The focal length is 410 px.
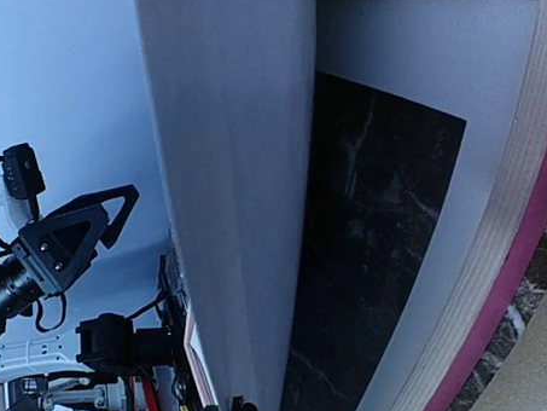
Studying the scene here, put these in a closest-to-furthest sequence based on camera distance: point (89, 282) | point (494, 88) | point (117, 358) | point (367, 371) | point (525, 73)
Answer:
point (525, 73) < point (494, 88) < point (367, 371) < point (117, 358) < point (89, 282)

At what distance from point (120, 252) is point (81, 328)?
21.8cm

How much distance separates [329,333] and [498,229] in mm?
143

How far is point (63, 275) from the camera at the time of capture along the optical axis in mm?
320

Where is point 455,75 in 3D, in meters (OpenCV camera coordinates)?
(0.074, -0.051, 0.150)

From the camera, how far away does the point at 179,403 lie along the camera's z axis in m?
0.60

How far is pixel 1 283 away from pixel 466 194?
1.381 feet

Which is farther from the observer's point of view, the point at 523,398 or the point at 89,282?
the point at 89,282

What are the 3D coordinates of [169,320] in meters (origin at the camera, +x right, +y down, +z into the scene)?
(-0.169, 0.190, 0.647)

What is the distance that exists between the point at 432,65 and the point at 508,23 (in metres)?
0.04

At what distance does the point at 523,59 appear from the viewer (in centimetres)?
11.9

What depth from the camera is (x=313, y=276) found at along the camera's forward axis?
261 mm

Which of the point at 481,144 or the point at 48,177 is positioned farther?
the point at 48,177

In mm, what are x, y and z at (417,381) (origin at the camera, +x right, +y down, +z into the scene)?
(60, 71, 152)

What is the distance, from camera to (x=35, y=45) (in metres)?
0.55

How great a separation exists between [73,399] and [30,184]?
1297 mm

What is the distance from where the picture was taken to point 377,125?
204mm

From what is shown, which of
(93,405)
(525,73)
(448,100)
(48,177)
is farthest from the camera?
(93,405)

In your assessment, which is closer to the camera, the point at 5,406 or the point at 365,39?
the point at 365,39

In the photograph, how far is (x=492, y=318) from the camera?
132mm

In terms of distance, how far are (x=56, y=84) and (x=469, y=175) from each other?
0.65m

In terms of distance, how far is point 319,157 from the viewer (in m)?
0.26

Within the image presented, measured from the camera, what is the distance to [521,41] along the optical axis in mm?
118
